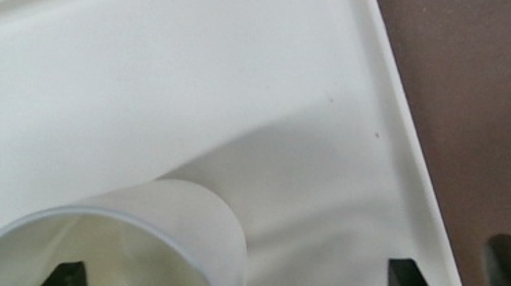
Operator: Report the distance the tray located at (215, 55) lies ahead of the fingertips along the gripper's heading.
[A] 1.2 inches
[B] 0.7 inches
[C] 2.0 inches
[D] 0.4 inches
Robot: C
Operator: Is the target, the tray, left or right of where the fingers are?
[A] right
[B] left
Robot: B
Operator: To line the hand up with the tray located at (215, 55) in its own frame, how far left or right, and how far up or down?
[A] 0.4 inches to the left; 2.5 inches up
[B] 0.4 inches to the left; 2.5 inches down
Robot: A
